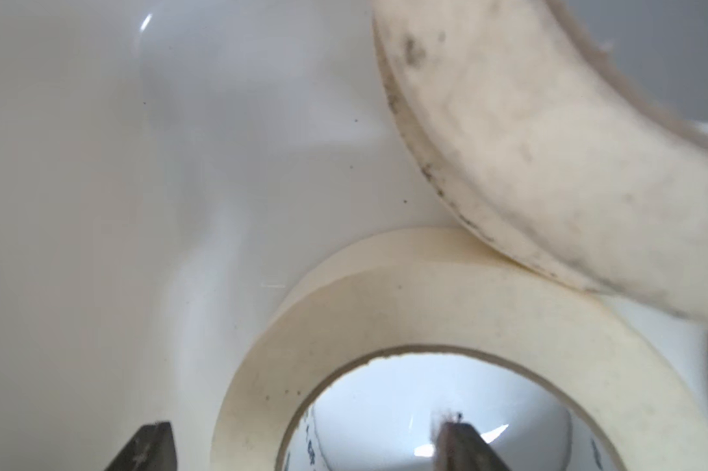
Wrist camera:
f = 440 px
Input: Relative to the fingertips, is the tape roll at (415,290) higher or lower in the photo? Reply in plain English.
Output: In the photo, the tape roll at (415,290) appears higher than the fingertips.
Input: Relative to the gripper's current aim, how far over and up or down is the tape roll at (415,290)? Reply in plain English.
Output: To center the tape roll at (415,290) on the tool axis, the gripper moves 1.0 inches to the right and 1.0 inches up.
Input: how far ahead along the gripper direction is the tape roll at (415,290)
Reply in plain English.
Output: The fingertips would draw even with the tape roll at (415,290) after a forward move of 0.7 inches.
